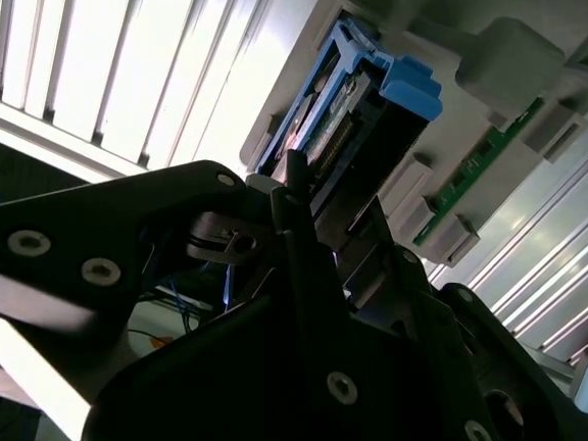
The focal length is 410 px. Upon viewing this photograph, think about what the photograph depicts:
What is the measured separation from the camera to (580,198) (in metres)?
0.330

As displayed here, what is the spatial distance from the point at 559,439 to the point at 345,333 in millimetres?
52

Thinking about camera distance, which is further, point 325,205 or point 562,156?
point 562,156

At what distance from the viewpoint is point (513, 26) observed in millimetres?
146

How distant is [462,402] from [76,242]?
7.6 cm

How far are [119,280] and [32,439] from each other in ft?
7.470

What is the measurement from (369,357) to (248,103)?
260mm

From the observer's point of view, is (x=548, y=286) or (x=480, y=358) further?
(x=548, y=286)

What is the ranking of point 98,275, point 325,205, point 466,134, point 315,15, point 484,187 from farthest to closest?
point 484,187 > point 466,134 > point 315,15 > point 325,205 > point 98,275

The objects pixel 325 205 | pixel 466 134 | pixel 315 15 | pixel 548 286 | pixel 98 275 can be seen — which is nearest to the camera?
pixel 98 275

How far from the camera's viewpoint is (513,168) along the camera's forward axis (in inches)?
12.39

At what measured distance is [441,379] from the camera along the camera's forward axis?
0.253ft

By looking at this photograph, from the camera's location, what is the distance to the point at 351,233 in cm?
14.4

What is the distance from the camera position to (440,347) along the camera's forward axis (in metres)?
0.085

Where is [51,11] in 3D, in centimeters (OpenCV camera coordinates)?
(-17.1, -14.7, 28.2)

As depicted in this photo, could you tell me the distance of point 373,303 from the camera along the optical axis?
12.3cm

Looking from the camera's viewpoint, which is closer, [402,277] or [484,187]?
[402,277]

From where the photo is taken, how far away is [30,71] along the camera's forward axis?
0.305 meters

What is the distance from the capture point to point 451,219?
1.111ft

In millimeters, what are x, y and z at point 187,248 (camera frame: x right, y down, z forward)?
(-28, 7, 108)

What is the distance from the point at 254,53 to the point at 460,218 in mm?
211

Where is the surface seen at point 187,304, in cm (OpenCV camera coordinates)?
(-30.6, 24.2, 115.9)

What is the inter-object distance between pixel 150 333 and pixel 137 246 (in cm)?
141.8
